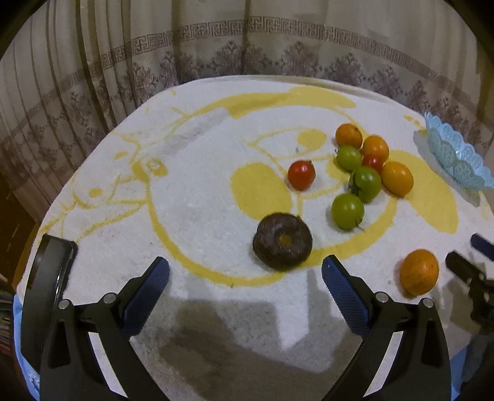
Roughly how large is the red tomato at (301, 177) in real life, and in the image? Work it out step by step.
True span: about 3.0 cm
Edges: (301, 160), (301, 191)
Span in the image = 191 - 160 = 31 px
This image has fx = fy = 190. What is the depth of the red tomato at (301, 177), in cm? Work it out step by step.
Distance = focal length * true span / span in the image = 190 * 3.0 / 31 = 18.4 cm
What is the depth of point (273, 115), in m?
0.274
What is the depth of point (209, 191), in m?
0.179
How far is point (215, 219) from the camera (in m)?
0.160
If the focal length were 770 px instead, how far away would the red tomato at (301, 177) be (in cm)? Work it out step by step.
Distance = focal length * true span / span in the image = 770 * 3.0 / 31 = 74.5 cm
